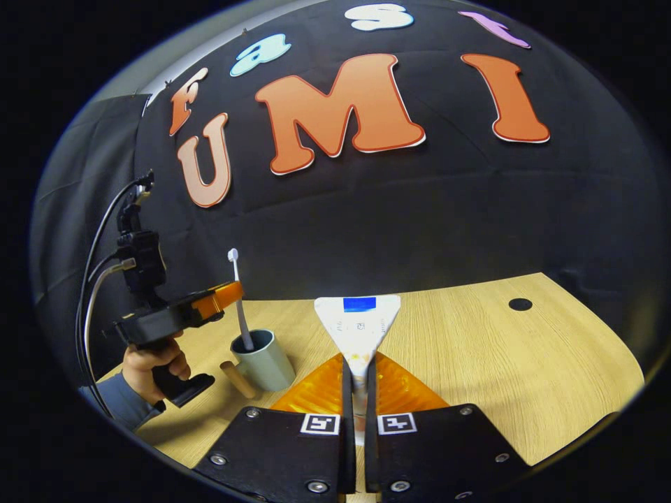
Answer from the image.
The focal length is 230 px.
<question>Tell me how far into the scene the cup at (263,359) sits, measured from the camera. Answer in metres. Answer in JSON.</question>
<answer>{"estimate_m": 0.25}</answer>
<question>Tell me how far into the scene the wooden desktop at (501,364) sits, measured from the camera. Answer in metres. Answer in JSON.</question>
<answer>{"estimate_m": 0.20}</answer>
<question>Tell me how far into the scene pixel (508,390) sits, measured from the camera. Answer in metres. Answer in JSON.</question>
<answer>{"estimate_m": 0.15}</answer>
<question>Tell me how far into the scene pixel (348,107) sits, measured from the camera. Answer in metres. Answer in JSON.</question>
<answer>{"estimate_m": 0.41}</answer>
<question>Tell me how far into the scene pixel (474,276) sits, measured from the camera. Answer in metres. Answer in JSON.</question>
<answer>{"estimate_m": 0.47}</answer>
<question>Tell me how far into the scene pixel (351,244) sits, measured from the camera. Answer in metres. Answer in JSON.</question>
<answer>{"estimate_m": 0.55}</answer>
